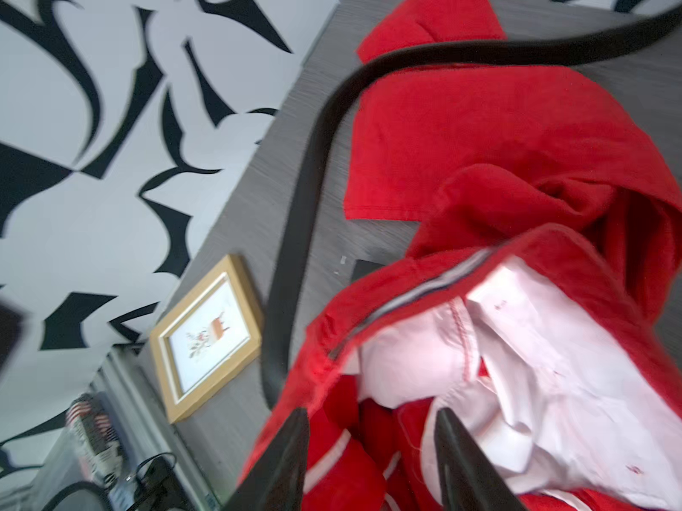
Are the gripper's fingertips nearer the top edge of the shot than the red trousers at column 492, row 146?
No.

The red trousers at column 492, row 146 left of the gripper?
No.

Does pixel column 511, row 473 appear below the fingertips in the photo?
Yes.

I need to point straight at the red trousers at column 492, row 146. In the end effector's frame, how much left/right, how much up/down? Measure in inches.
You'd move 4in to the right and 2in up.

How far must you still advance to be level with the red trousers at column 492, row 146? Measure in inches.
About 9in, forward only.

